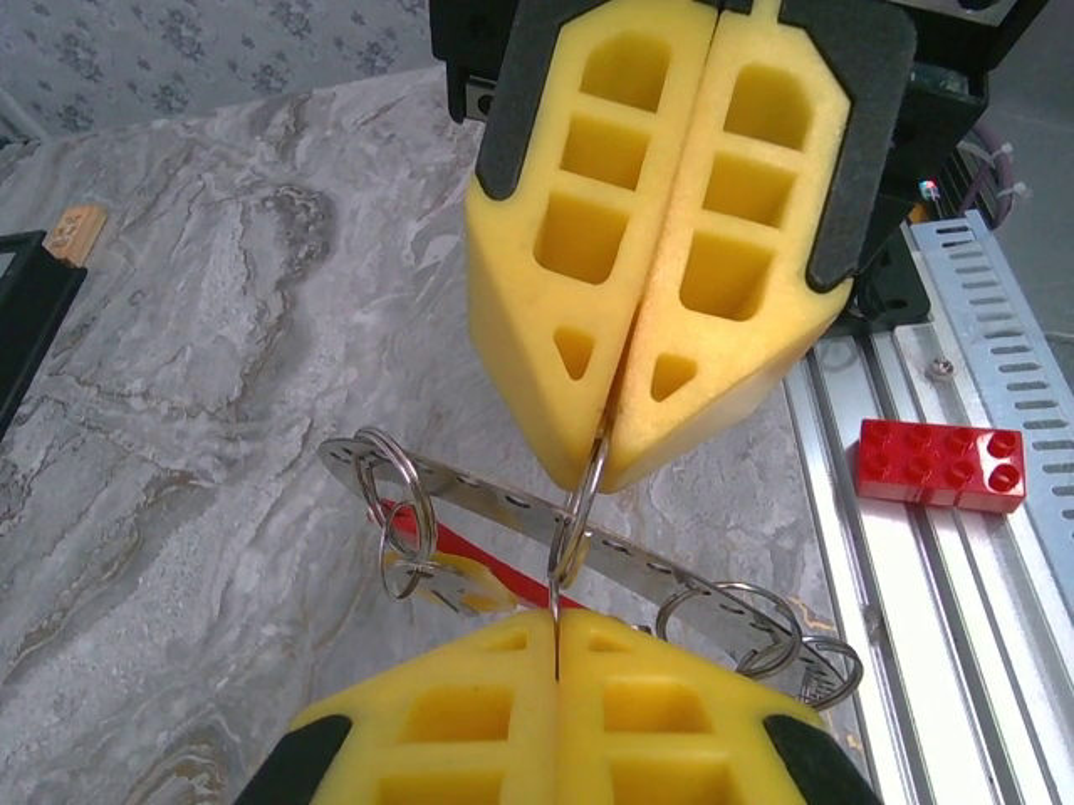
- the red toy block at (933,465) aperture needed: 3.5 cm
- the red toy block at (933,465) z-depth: 28.7 cm
